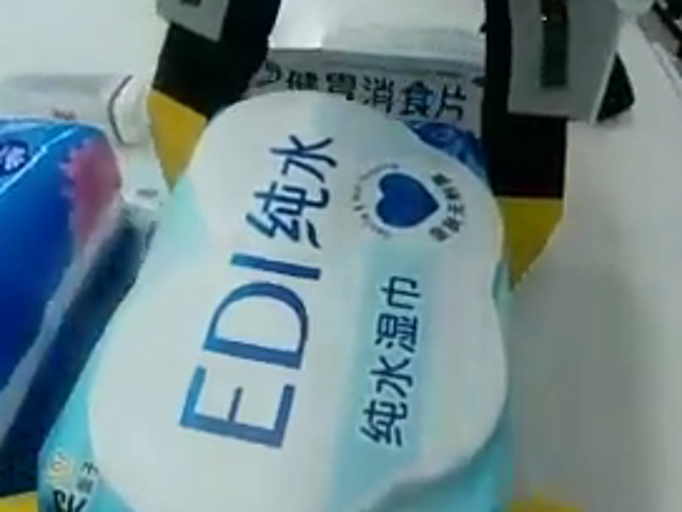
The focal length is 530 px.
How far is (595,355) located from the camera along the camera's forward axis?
0.18m

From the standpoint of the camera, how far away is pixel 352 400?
8.9 centimetres

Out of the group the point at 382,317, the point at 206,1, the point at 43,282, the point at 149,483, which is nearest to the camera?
the point at 149,483

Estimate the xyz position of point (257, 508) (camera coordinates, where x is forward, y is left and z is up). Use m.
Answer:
(0.077, 0.012, -0.040)

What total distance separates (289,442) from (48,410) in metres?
0.11

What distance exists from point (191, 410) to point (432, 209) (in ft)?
0.22

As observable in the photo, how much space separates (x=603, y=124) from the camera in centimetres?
27.4

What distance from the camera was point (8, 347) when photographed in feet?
0.42

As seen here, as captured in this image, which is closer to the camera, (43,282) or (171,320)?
(171,320)

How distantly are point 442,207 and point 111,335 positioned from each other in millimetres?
76

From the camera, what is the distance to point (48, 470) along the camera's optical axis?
84 mm

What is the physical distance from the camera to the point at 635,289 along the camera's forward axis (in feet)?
0.67

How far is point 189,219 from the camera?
110 millimetres

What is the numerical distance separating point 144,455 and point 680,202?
27.6 centimetres

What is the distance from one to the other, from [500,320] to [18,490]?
15.2cm

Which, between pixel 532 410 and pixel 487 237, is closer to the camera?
pixel 487 237

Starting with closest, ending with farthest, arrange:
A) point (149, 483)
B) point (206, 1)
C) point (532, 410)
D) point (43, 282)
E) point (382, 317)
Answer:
1. point (149, 483)
2. point (382, 317)
3. point (206, 1)
4. point (43, 282)
5. point (532, 410)

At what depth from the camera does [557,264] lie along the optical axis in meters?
0.21

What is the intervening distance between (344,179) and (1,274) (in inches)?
3.93

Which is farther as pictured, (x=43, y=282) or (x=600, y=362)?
(x=600, y=362)

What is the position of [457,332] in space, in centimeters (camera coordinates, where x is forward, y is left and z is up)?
(10.0, -2.3, -1.4)

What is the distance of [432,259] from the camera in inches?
4.29

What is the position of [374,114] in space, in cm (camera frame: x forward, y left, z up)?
(13.5, -0.9, 3.7)
